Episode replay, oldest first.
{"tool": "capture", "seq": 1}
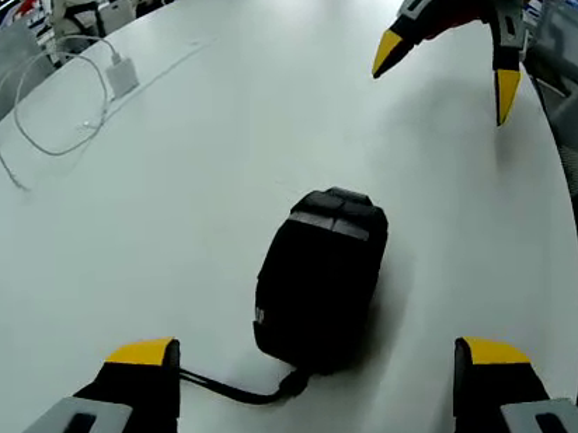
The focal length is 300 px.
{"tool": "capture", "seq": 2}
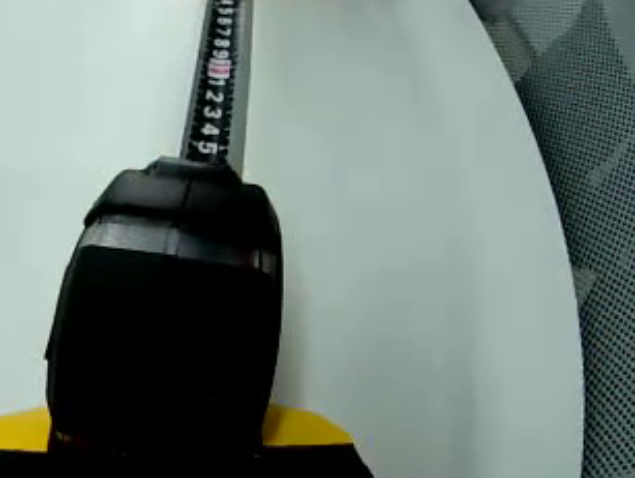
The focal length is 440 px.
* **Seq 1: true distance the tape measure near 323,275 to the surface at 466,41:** 61.0 centimetres
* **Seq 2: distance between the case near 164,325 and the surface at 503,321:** 18.0 centimetres
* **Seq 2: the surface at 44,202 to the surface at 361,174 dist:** 14.7 centimetres
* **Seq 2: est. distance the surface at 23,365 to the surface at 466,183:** 22.5 centimetres
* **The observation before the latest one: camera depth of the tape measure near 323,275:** 10.5 centimetres
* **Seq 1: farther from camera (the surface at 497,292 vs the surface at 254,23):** the surface at 254,23
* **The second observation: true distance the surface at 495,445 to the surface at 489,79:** 22.5 centimetres
